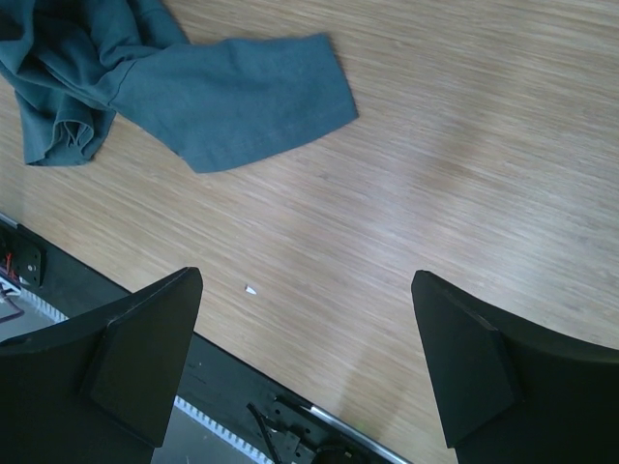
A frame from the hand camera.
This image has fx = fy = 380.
The nearer to the camera, of the spot at pixel <280, 176> and the spot at pixel <559, 48>, is the spot at pixel <559, 48>.
The distance of the spot at pixel <78, 391> from the spot at pixel <91, 203> is about 50 centimetres.
distance from the spot at pixel <559, 48> to the spot at pixel <30, 342> is roughly 33 centimetres
Given the spot at pixel <91, 203> and the spot at pixel <78, 391>, the farther one from the lens is the spot at pixel <91, 203>.
Between the spot at pixel <465, 320> and the spot at pixel <30, 342>, the lens is nearest to the spot at pixel <30, 342>.
In camera coordinates, the spot at pixel <195, 238> has a depth of 44 centimetres.
The real-world distance between the spot at pixel <465, 320> and the spot at pixel <280, 176> is approximately 30 centimetres.
